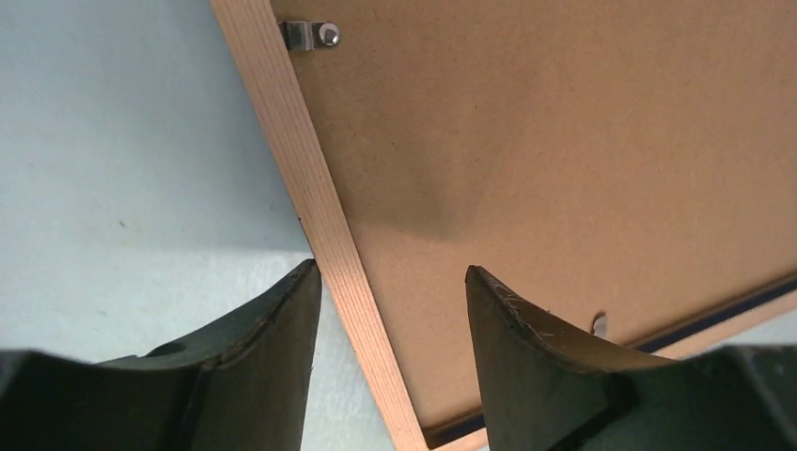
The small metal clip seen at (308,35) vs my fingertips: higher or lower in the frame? higher
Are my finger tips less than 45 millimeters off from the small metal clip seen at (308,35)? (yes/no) no
